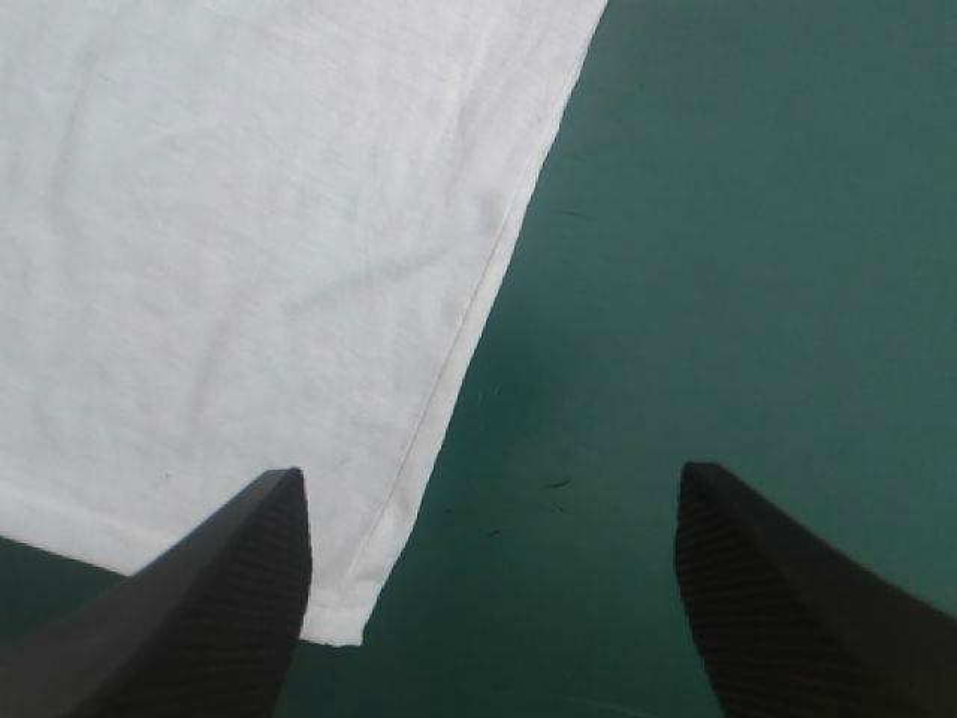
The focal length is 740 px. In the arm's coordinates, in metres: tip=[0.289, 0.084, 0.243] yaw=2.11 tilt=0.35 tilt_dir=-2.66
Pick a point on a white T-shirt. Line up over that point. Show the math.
White T-shirt: pixel (263, 198)
Going straight down, the gripper lands at: (470, 400)
Offset right in the image ~ -0.078 m
Offset up in the image ~ 0.076 m
Image right, in the arm's axes = (cos(yaw), sin(yaw)) = (cos(2.11), sin(2.11)) = (-0.513, 0.858)
Image up, in the arm's axes = (-sin(yaw), cos(yaw)) = (-0.858, -0.513)
Move = offset right * image right + offset up * image up = -0.078 * (-0.513, 0.858) + 0.076 * (-0.858, -0.513) = (-0.025, -0.106) m
Target = tip + move = (0.289, 0.084) + (-0.025, -0.106) = (0.264, -0.022) m
Length of the move = sqrt((-0.025)**2 + (-0.106)**2) = 0.109 m
Lined up before the move (within 0.02 m)? 0.109 >= 0.02, so no
